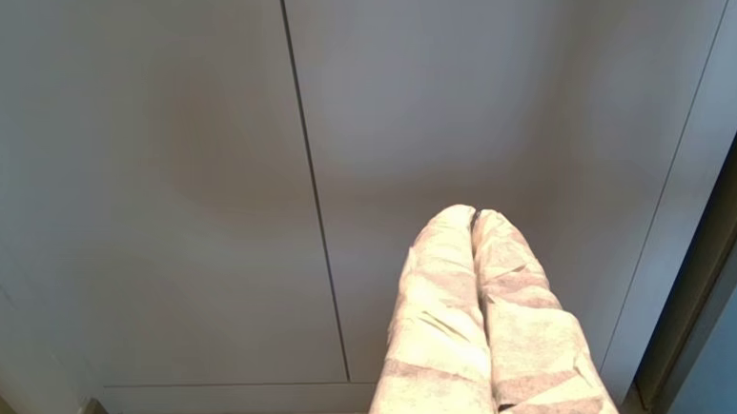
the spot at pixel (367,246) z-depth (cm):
90.9
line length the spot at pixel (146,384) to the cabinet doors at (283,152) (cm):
62.6
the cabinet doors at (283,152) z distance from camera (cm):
79.9
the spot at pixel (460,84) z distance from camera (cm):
72.6
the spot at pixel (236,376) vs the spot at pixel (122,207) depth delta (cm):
28.0
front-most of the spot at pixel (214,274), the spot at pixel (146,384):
spot at pixel (214,274)
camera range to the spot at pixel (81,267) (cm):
95.1
